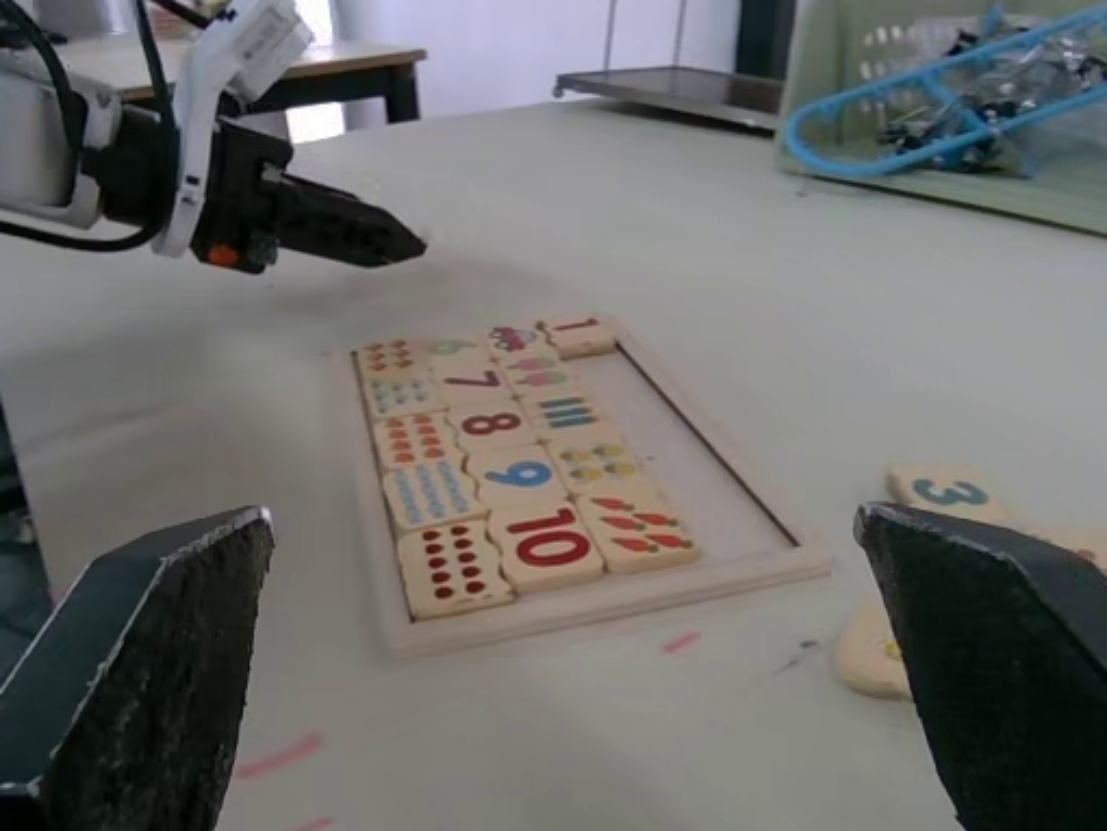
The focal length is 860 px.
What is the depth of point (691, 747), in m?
0.188
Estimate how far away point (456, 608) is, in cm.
22.6
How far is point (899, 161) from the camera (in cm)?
51.3
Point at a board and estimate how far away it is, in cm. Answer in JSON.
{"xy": [626, 506], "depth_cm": 26.1}
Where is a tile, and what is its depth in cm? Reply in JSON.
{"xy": [550, 550], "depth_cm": 24.5}
